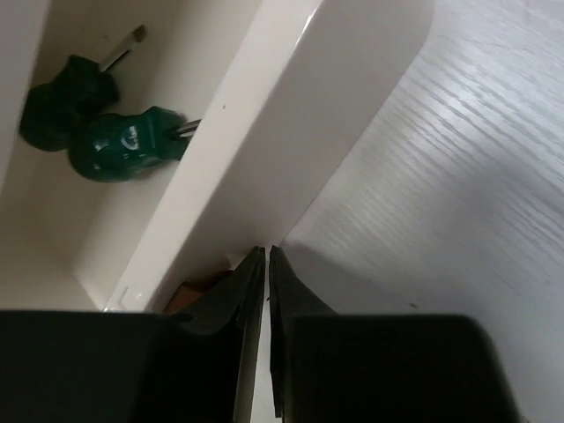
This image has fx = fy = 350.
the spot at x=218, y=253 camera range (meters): 0.125
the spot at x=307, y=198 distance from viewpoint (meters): 0.148
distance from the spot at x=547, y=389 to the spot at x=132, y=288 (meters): 0.149
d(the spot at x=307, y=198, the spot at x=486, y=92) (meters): 0.076
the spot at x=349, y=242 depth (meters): 0.148
